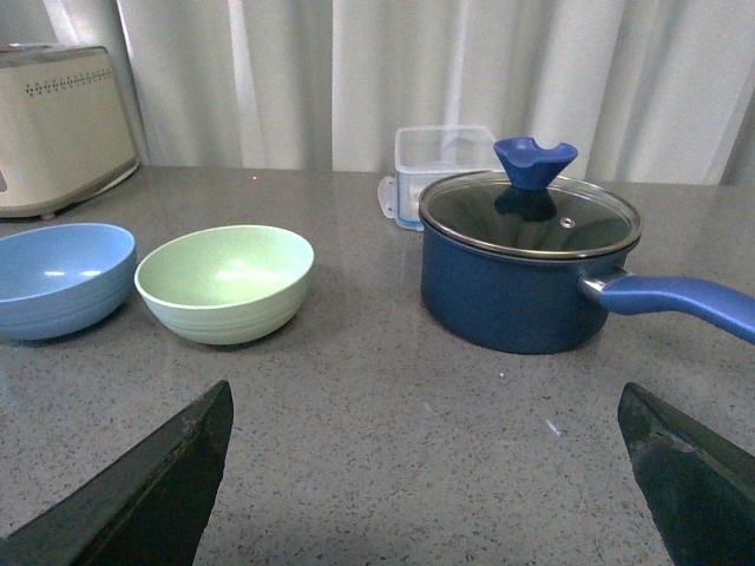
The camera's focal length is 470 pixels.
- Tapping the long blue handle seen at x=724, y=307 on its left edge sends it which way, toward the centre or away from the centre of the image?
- Away from the centre.
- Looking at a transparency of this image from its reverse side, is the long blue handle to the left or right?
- Left.
